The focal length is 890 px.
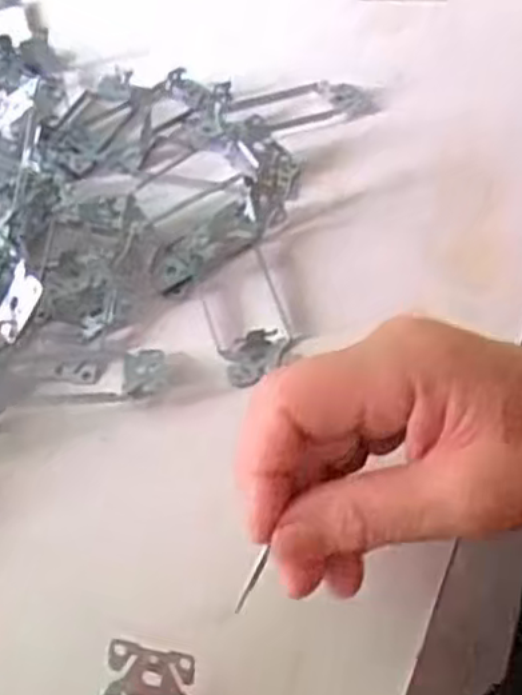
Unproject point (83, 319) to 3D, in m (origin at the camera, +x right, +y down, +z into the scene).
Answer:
(-0.086, -0.013, 0.428)

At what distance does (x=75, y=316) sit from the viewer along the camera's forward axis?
1.409 feet

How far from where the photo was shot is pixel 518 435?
28.3 cm

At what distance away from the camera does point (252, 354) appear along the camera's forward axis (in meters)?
0.41

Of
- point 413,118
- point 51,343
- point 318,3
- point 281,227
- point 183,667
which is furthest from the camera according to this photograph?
point 318,3

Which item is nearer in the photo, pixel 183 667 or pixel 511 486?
pixel 511 486

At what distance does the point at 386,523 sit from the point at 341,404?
1.66 inches

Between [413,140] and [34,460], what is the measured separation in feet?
0.92

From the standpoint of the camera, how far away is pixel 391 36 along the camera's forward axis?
1.971 feet

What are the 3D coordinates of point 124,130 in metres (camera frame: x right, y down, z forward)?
(-0.080, -0.127, 0.524)

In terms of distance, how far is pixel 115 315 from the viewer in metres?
0.43

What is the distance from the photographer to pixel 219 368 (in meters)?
0.41

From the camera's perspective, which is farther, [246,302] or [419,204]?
[419,204]

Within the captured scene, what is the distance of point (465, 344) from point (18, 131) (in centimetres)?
29.5

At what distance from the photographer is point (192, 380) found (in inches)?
16.04

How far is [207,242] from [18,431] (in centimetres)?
13.7

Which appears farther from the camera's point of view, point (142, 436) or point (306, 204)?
point (306, 204)

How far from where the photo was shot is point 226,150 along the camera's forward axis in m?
0.49

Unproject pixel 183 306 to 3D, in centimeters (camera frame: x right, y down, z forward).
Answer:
(-3.8, -2.0, 43.6)

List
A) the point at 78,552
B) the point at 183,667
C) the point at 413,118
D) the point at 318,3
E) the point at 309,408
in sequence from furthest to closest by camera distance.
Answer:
the point at 318,3 → the point at 413,118 → the point at 78,552 → the point at 183,667 → the point at 309,408

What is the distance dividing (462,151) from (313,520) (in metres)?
0.29

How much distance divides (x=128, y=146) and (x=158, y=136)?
0.058 feet

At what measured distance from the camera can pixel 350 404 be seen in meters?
0.28
